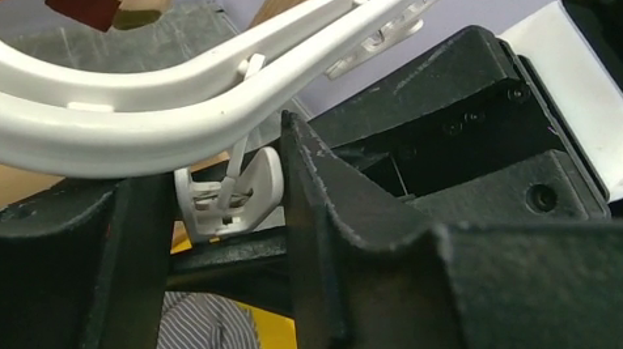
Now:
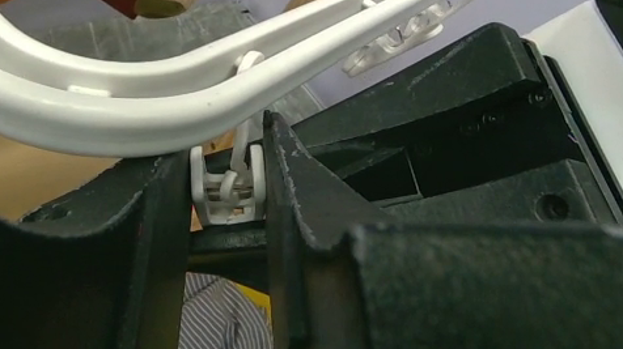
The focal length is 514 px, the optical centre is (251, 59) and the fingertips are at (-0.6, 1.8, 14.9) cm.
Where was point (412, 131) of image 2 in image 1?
[398, 135]
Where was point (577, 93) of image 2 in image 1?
[550, 88]
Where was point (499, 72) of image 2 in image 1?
[481, 72]
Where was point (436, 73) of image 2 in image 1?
[420, 77]
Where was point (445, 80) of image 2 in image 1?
[430, 83]
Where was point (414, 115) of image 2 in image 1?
[401, 119]
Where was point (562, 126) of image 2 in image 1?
[542, 119]
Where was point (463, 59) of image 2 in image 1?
[446, 62]
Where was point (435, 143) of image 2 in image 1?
[418, 144]
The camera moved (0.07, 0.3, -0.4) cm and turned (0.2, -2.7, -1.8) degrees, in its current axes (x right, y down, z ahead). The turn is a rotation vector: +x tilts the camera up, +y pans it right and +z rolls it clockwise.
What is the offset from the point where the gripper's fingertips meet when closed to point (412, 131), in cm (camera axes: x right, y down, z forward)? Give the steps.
In image 1: (398, 135)
Lens distortion: small
Without the rotation = (398, 135) rotated by (-0.2, 2.7, 1.8) degrees = (422, 143)
Parallax in y = 143 - 131 = 12 px
Pixels from centre = 143 - 59 = 84 px
Depth = (focal length × move down - pixels from centre × move ahead) / parallax = (514 × 0.3 - 84 × (-0.4)) / 12 = (154.2 - (-33.6)) / 12 = 187.8 / 12 = 15.7 cm
Right of the camera = (x - centre x) × depth / focal length = (412 - 251) × 15.7 / 514 = 4.9 cm
Down from the camera = (y - centre y) × depth / focal length = (131 - 59) × 15.7 / 514 = 2.2 cm
From the fingertips = (right, down, depth) - fingertips = (4.9, 2.2, 15.7) - (-0.6, 1.8, 14.9) = (5.5, 0.4, 0.8) cm
Between the fingers? no
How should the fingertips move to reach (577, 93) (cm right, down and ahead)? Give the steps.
In image 1: (550, 88)
Lens distortion: small
Without the rotation = (550, 88) rotated by (-0.2, 2.7, 1.8) degrees = (582, 101)
Parallax in y = 101 - 93 = 8 px, too small to triangulate
Depth by eye ≈ 15.0 cm
Right of the camera = (x - centre x) × depth / focal length = (577 - 251) × 15.0 / 514 = 9.5 cm
Down from the camera = (y - centre y) × depth / focal length = (93 - 59) × 15.0 / 514 = 1.0 cm
From the fingertips = (right, down, depth) - fingertips = (9.5, 1.0, 15.0) - (-0.6, 1.8, 14.9) = (10.1, -0.8, 0.1) cm
Between the fingers? no
